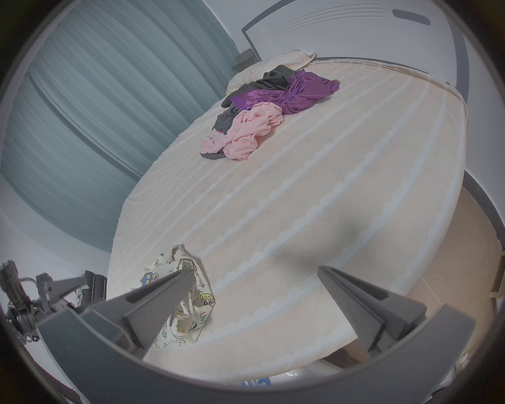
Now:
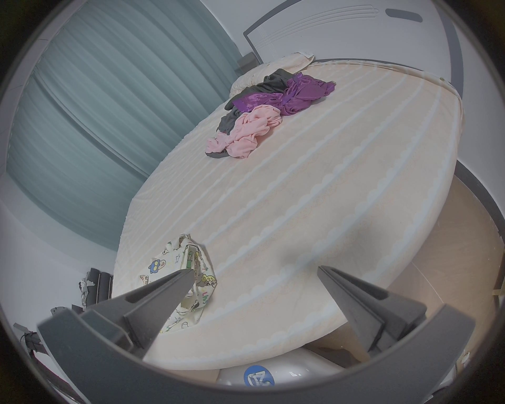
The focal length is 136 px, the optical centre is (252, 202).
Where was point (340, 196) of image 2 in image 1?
[353, 208]
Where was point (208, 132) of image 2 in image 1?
[204, 130]
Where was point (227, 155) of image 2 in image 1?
[224, 156]
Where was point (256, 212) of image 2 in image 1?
[258, 224]
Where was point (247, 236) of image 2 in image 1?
[248, 251]
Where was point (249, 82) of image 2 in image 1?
[247, 79]
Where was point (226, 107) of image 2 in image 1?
[223, 105]
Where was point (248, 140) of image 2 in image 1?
[248, 140]
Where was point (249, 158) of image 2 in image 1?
[249, 161]
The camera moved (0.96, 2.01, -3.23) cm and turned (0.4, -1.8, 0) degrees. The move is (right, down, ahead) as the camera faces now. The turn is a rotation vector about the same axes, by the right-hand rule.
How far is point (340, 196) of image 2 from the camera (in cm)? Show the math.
Same point in image 1: (353, 208)
Lens distortion: too large to triangulate
Depth by eye ≈ 19.7 cm
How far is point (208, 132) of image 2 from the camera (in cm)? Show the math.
Same point in image 1: (204, 130)
Lens distortion: too large to triangulate
Depth by eye ≈ 74.2 cm
